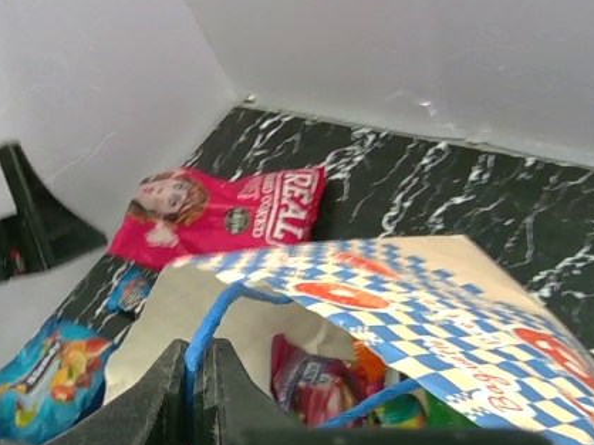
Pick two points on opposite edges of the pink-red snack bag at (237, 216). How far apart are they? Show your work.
Physical span ≈ 22.6 cm
Opposite edges: (125, 219), (315, 215)
Span in pixels = sqrt((315 - 125)^2 + (219 - 215)^2) = 190 px
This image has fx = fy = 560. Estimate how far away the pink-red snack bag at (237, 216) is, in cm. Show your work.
Distance = focal length * physical span / span in pixels = 560 * 22.6 / 190 = 66.6 cm
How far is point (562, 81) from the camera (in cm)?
54.2
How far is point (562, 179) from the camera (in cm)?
57.4
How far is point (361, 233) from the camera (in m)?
0.652
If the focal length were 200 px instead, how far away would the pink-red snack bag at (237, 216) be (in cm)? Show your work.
Distance = focal length * physical span / span in pixels = 200 * 22.6 / 190 = 23.8 cm
